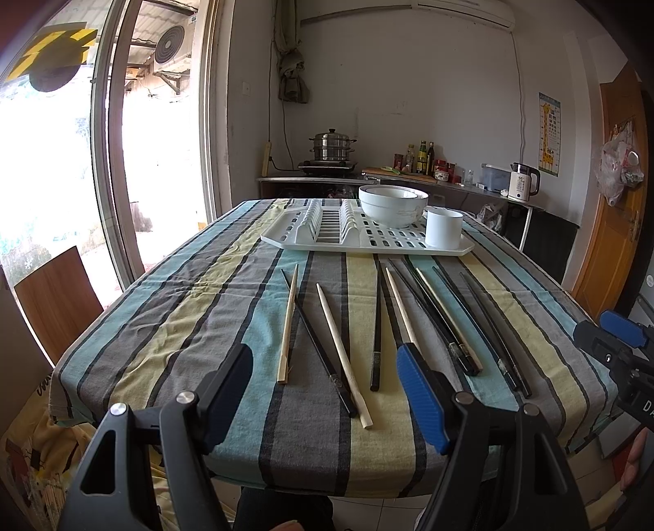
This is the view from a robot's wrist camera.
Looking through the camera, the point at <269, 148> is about 1.39 m away.
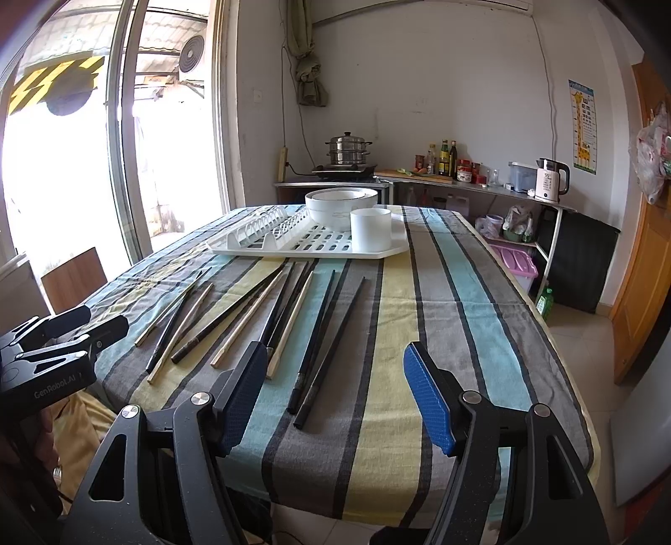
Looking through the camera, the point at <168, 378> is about 0.20 m away.
